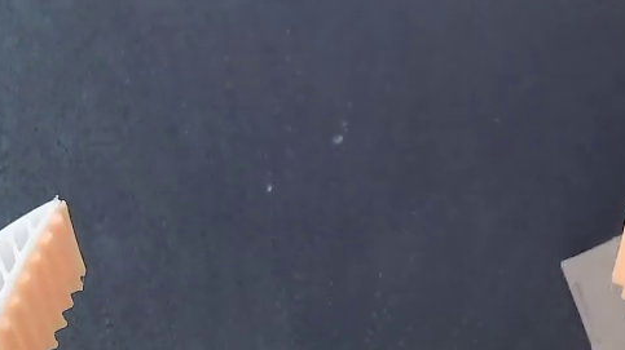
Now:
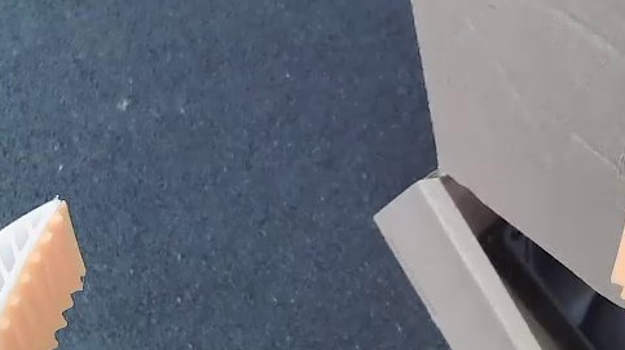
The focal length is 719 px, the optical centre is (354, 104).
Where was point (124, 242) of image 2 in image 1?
[326, 267]
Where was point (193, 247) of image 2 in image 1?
[392, 278]
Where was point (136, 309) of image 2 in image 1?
[328, 330]
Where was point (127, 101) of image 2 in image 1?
[342, 135]
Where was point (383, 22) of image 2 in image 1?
[574, 97]
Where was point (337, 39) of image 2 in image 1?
[535, 106]
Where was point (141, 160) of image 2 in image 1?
[351, 193]
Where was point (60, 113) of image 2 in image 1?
[272, 136]
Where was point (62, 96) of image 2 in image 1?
[276, 121]
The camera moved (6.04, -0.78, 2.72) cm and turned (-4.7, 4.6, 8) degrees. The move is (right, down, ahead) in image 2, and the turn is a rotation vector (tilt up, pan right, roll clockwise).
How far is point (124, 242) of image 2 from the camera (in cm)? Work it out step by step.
Same point in image 1: (326, 267)
Lens distortion: too large to triangulate
Depth by eye ≈ 25.3 cm
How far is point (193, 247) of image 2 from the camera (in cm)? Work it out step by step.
Same point in image 1: (392, 278)
Lens distortion: too large to triangulate
Depth by eye ≈ 25.6 cm
